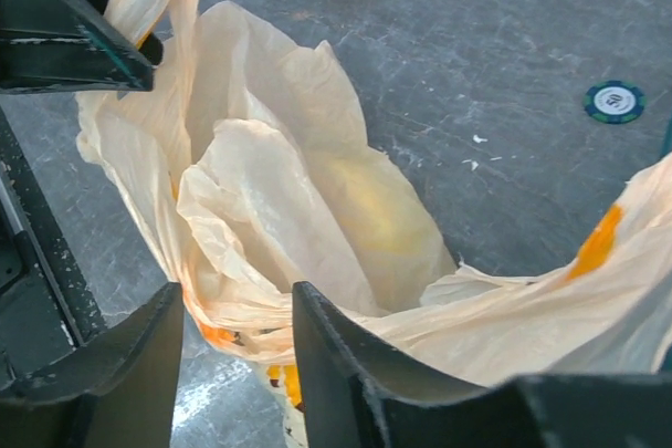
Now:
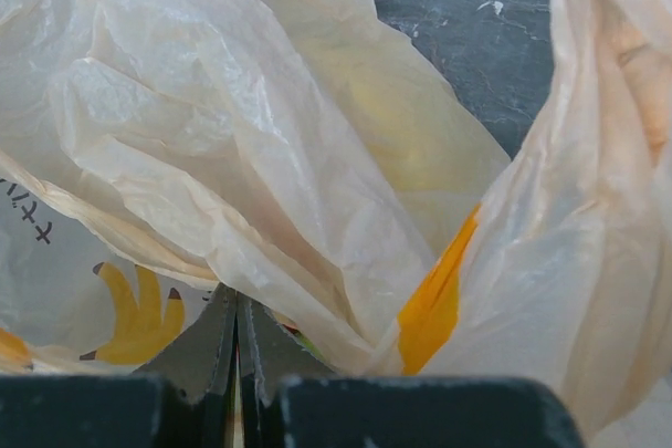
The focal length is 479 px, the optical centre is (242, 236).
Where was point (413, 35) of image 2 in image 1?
[417, 165]
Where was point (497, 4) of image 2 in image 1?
[474, 163]
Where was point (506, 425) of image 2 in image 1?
on the gripper
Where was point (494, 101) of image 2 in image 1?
[455, 222]
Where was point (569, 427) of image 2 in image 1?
on the gripper
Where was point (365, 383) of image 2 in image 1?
on the gripper
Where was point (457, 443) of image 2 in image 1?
on the gripper
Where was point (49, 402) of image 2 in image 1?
on the gripper
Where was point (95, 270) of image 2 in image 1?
hidden
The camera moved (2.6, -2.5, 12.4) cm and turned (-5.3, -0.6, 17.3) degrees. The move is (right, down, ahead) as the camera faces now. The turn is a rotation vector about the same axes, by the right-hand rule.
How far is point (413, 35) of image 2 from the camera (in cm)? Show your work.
Match in image 1: (417, 165)
Lens distortion: small
Corrected for the turn = (417, 165) rotated by (5.3, 0.6, -17.3) degrees = (390, 68)
Parallax in y = 68 - 35 = 33 px
Pixels from centre = 68 - 236 = -168 px
Depth = (focal length * move down - pixels from centre * move ahead) / parallax = (479 * (-2.5) - (-168) * 12.4) / 33 = (-1197.5 - (-2083.2)) / 33 = 885.7 / 33 = 26.8 cm
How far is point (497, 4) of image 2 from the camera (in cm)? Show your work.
Match in image 1: (474, 163)
Lens distortion: small
Corrected for the turn = (474, 163) rotated by (5.3, 0.6, -17.3) degrees = (446, 48)
Parallax in x = 446 - 497 = -51 px
Pixels from centre = 446 - 242 = 204 px
Depth = (focal length * move right - pixels from centre * move ahead) / parallax = (479 * 2.6 - 204 * 12.4) / (-51) = (1245.4 - 2529.6) / (-51) = -1284.2 / (-51) = 25.2 cm
